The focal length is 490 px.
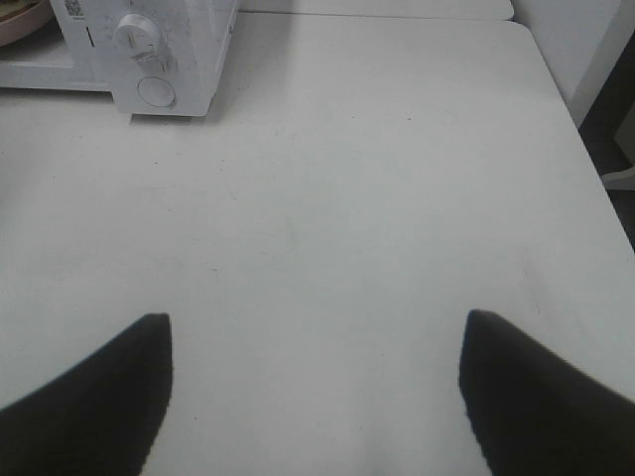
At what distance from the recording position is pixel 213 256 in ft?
1.398

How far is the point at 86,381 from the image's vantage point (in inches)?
3.34

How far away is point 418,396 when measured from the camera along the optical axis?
35.2cm

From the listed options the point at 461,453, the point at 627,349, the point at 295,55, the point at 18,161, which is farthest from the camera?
the point at 295,55

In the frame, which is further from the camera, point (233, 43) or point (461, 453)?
point (233, 43)

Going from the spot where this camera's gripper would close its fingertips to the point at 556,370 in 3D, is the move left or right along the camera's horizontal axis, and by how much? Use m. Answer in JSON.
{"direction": "right", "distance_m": 0.042}

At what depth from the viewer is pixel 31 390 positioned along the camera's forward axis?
35.1 cm

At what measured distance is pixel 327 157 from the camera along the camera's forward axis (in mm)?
510

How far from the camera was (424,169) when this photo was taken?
0.502 metres

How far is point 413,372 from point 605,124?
1.651m

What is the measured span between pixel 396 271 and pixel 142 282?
0.693 feet

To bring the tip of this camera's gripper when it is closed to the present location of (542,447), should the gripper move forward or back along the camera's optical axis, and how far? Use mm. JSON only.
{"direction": "back", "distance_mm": 35}

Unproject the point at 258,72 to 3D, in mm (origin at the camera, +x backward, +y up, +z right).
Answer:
(-604, 177, -72)

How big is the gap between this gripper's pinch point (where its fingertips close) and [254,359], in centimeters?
26.2

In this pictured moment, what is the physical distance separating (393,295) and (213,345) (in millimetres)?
147

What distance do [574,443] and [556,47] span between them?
2.140 ft

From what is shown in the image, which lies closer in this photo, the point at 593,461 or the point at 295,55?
the point at 593,461

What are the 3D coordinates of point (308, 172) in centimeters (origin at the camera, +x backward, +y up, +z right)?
(-49.5, 4.6, -0.9)

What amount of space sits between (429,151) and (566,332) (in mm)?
220

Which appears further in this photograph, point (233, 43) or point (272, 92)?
point (233, 43)

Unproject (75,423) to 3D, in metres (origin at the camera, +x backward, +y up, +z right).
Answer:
(-0.074, -0.030, -0.036)

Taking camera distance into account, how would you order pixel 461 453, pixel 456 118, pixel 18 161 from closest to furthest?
pixel 461 453, pixel 18 161, pixel 456 118

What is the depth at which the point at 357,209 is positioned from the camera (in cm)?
46.4

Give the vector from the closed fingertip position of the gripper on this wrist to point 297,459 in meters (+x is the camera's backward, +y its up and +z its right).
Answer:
(-0.204, -0.126, -0.013)

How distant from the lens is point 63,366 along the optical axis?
0.362 m

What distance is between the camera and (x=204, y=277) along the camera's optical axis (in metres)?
0.413

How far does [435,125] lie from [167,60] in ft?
0.939
